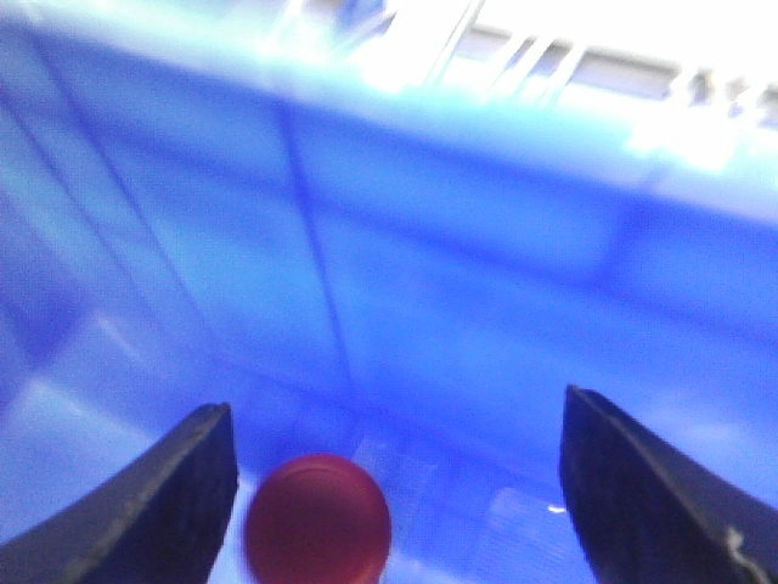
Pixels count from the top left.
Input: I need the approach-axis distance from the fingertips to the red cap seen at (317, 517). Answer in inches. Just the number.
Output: 1.1
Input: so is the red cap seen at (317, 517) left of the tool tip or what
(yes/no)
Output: yes
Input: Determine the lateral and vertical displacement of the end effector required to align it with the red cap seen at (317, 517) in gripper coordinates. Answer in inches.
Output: 0.8 left, 1.7 down
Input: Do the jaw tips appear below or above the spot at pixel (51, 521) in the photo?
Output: above
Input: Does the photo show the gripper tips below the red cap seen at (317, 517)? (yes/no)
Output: no
